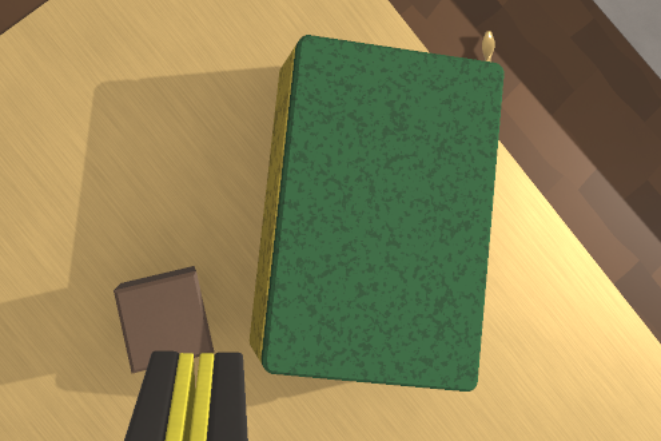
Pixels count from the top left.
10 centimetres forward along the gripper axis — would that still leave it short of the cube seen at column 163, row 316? no
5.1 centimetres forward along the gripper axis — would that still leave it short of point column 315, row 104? yes
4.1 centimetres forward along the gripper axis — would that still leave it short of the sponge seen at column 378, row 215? yes
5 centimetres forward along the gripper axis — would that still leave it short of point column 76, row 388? yes
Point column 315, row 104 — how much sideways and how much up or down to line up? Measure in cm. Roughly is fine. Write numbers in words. three centimetres right, then two centimetres up
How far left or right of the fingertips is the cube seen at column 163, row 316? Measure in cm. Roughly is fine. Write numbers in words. two centimetres left
